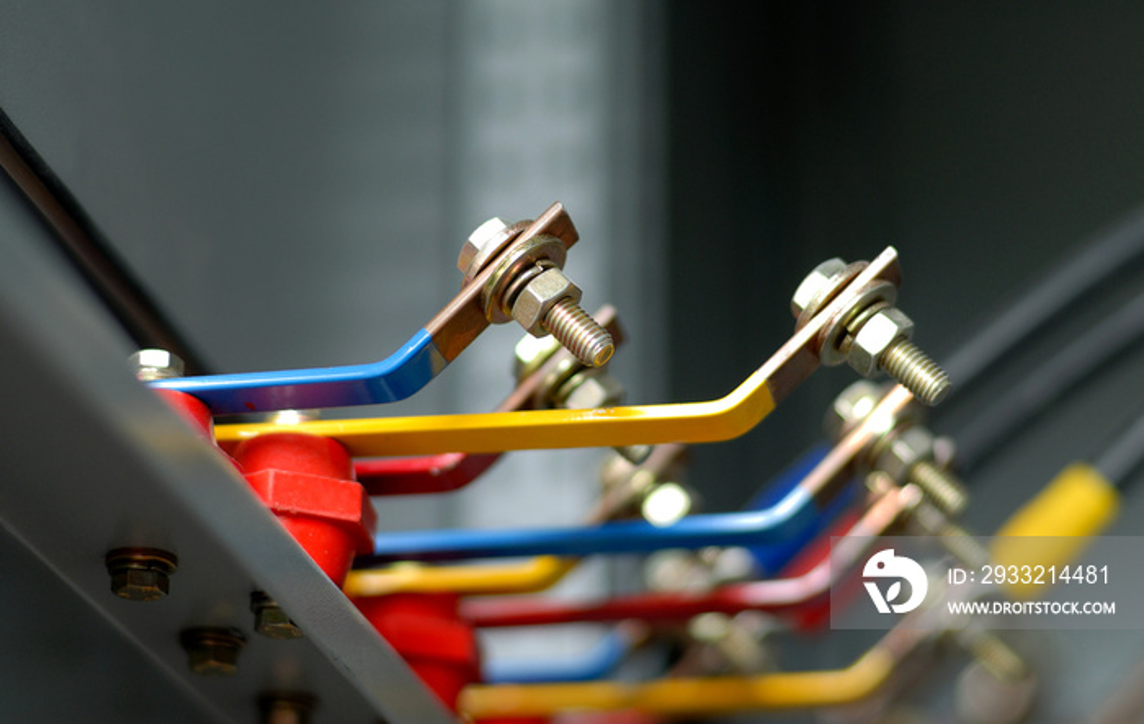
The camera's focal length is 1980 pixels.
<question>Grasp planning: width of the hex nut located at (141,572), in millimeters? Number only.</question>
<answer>15</answer>
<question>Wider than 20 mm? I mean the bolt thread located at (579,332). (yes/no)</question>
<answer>No</answer>
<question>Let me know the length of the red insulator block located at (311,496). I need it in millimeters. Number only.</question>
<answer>37</answer>
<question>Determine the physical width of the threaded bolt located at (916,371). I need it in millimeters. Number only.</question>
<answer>10</answer>
